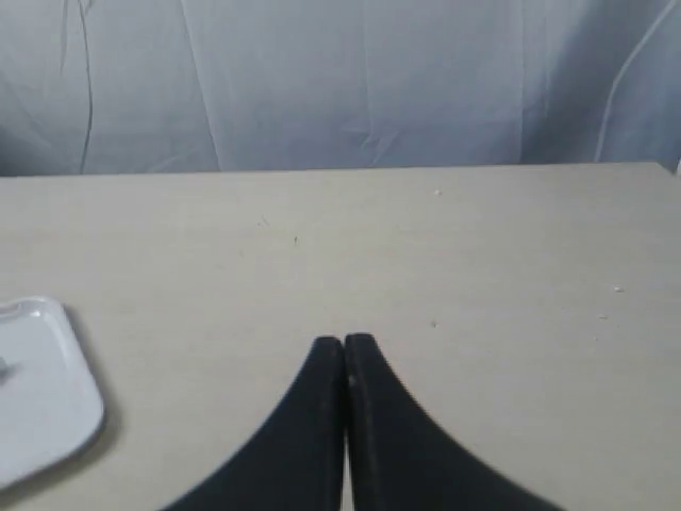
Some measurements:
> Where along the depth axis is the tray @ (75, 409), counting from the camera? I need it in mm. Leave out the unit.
357
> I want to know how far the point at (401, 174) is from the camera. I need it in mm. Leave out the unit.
681
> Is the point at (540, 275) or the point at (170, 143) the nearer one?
point at (540, 275)
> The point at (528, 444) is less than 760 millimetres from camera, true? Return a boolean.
true
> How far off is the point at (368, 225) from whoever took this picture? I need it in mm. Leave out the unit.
568
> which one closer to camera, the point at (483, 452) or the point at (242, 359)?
point at (483, 452)
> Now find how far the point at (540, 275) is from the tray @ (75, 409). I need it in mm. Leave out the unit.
385
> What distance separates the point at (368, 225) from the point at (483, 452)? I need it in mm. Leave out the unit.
294
